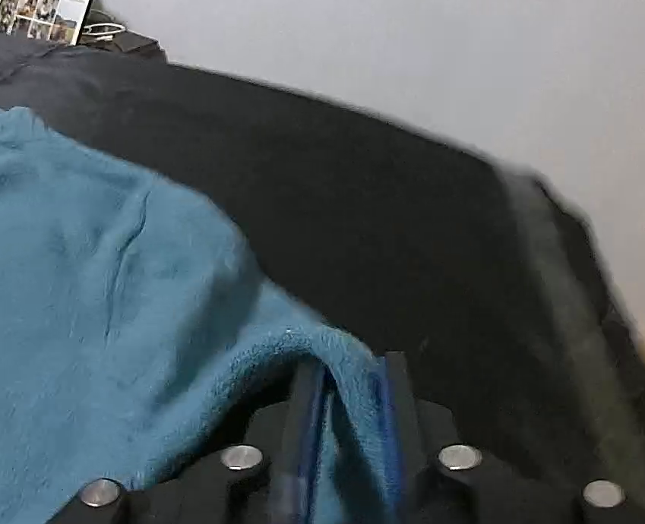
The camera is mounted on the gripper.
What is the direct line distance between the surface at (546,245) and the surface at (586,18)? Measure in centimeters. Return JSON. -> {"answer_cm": 54.4}
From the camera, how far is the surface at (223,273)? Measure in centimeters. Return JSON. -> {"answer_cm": 23.8}
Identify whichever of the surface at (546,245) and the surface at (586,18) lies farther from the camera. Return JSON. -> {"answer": "surface at (586,18)"}
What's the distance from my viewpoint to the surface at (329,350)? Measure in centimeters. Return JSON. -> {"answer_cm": 11.4}
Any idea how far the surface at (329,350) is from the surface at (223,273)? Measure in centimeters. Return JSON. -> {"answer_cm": 13.6}
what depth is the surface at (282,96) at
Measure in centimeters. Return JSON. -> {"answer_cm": 47.6}
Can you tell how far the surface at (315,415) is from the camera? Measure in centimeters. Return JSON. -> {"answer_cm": 9.4}
